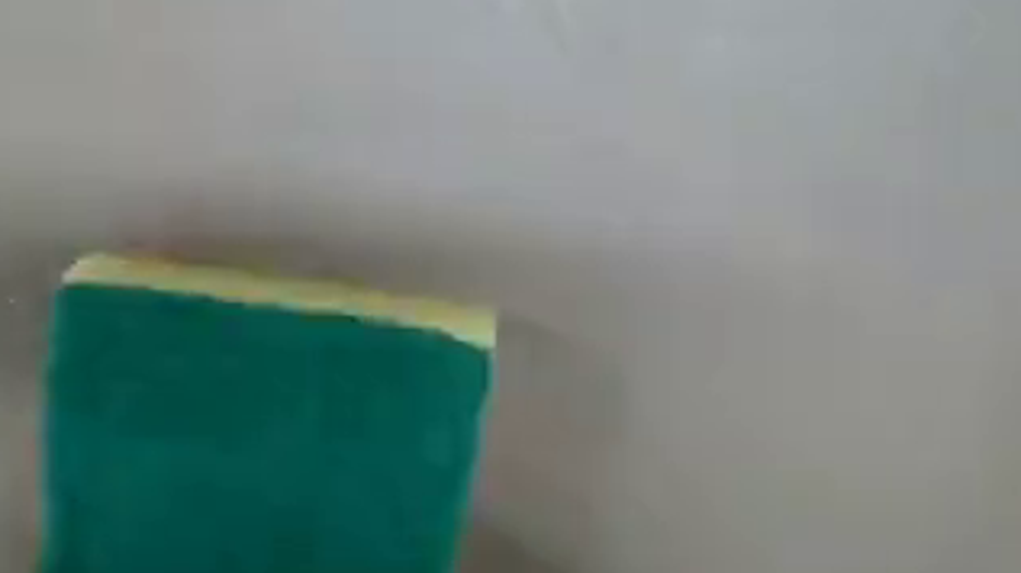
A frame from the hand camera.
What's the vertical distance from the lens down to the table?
211mm
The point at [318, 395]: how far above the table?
29mm
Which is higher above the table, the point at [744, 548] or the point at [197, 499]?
the point at [197, 499]
